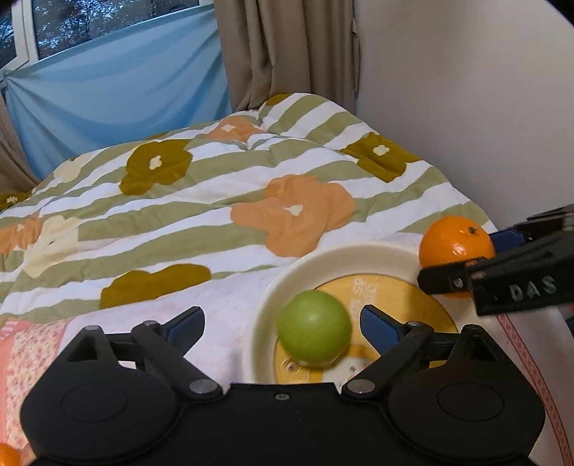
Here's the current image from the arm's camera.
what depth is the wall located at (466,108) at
0.632 meters.
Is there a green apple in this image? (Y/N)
Y.
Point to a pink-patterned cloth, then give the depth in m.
(222,298), 0.249 meters
